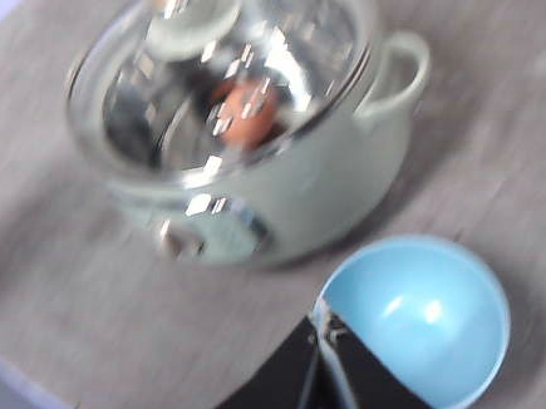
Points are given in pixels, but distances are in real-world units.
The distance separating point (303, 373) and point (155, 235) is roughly 0.314 m.
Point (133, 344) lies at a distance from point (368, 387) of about 0.412 m.
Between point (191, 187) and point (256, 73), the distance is 0.179 m.
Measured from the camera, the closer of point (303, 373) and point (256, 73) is point (303, 373).
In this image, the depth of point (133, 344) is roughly 0.475 m.
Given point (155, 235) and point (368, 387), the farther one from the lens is point (155, 235).
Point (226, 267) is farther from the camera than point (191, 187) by 0.126 m.
